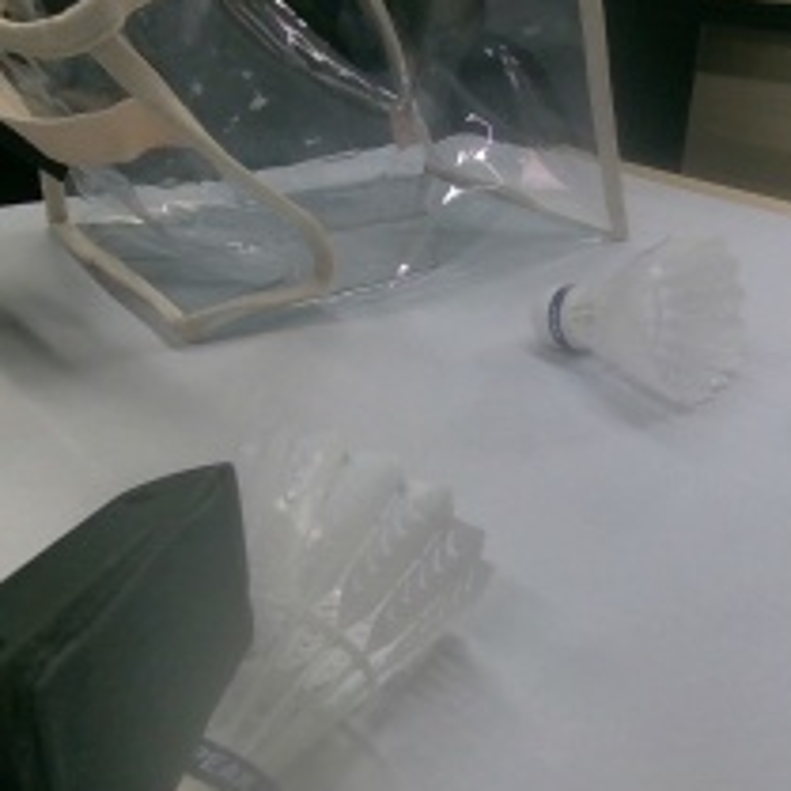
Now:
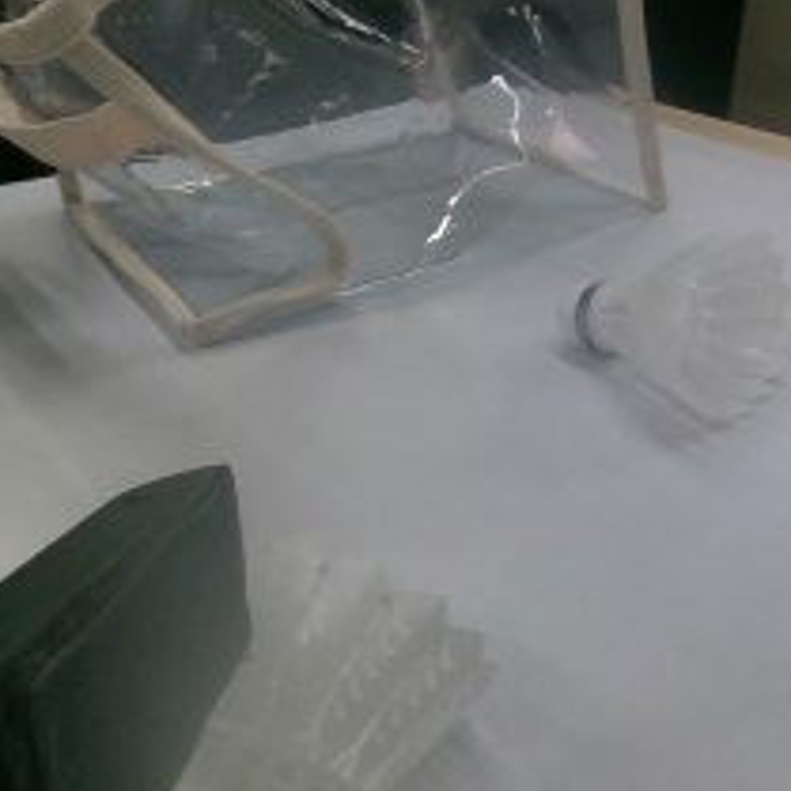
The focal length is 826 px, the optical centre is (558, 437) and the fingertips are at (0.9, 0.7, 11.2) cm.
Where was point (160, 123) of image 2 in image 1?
[176, 119]
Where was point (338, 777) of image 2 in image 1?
[354, 646]
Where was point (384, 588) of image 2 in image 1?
[399, 477]
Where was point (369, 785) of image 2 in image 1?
[380, 660]
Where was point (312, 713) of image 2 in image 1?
[333, 580]
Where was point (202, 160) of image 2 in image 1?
[209, 162]
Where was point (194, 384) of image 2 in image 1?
[186, 374]
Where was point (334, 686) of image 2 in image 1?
[353, 561]
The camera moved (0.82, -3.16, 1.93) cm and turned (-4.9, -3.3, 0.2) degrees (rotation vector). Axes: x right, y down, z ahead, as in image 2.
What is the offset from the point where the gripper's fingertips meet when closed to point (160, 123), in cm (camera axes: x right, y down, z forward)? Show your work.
Same point in image 1: (176, 119)
Lens distortion: small
Without the rotation = (176, 119) rotated by (4.9, 3.3, -0.2) degrees = (218, 45)
Disparity in y = 45 − 123 = -78 px
Pixels from centre = 45 − 437 = -392 px
Depth = (focal length × move down − pixels from centre × move ahead) ÷ disparity = (826 × (-3.16) − (-392) × 1.93) ÷ (-78) = (-2610.16 − (-756.56)) ÷ (-78) = -1853.6 ÷ (-78) = 23.8 cm
Right of the camera = (x − centre x) × depth ÷ focal length = (160 − 558) × 23.8 ÷ 826 = -11.5 cm
Down from the camera = (y − centre y) × depth ÷ focal length = (123 − 437) × 23.8 ÷ 826 = -9.0 cm
Offset = (right, down, depth) − fingertips = (-11.5, -9.0, 23.8) − (0.9, 0.7, 11.2) = (-12.4, -9.7, 12.6) cm
Between the fingers? no
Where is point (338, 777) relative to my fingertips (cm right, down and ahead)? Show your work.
Same point in image 1: (354, 646)
Lens distortion: small
Without the rotation = (354, 646) rotated by (4.9, 3.3, -0.2) degrees = (408, 571)
Disparity in y = 571 − 777 = -206 px
Pixels from centre = 571 − 437 = 134 px
Depth = (focal length × move down − pixels from centre × move ahead) ÷ disparity = (826 × (-3.16) − 134 × 1.93) ÷ (-206) = (-2610.16 − 258.62) ÷ (-206) = -2868.78 ÷ (-206) = 13.9 cm
Right of the camera = (x − centre x) × depth ÷ focal length = (338 − 558) × 13.9 ÷ 826 = -3.7 cm
Down from the camera = (y − centre y) × depth ÷ focal length = (777 − 437) × 13.9 ÷ 826 = 5.7 cm
Offset = (right, down, depth) − fingertips = (-3.7, 5.7, 13.9) − (0.9, 0.7, 11.2) = (-4.6, 5.0, 2.7) cm
Between the fingers? no
